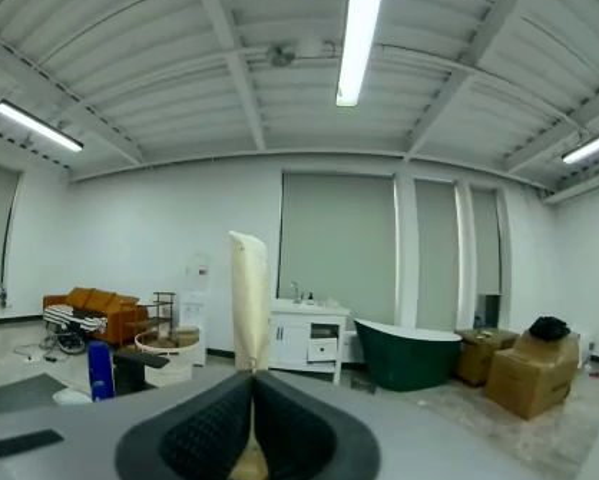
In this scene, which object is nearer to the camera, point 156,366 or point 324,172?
point 156,366

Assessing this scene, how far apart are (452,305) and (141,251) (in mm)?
4557

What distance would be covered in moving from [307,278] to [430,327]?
5.963 feet

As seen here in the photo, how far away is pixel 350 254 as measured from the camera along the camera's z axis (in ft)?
9.42

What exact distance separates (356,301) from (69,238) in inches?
198.04

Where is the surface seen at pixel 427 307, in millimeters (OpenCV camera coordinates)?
(1747, 852, 2722)

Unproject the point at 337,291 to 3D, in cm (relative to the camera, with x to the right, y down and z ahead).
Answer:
(49.9, 65.2, 276.5)

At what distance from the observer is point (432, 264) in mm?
2838

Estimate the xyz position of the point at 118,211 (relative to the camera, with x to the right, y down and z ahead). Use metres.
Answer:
(-2.925, -0.553, 2.781)

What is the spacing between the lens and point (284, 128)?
2.67m

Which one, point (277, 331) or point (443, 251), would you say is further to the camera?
point (443, 251)

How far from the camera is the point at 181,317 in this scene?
208.3 centimetres

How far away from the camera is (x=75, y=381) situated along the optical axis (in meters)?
1.00

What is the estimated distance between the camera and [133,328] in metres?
1.96

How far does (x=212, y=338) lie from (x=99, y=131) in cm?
312.3

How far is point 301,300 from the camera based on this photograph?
2.66 meters

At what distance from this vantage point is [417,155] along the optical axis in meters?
2.84

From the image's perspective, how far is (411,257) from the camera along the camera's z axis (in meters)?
2.78

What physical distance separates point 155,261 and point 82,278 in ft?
5.45

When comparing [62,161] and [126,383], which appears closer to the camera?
[126,383]

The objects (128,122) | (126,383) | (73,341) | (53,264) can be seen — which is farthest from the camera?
(53,264)

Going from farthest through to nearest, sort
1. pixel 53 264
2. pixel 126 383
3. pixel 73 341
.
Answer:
pixel 53 264 > pixel 73 341 > pixel 126 383

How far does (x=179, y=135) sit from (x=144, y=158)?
816 millimetres
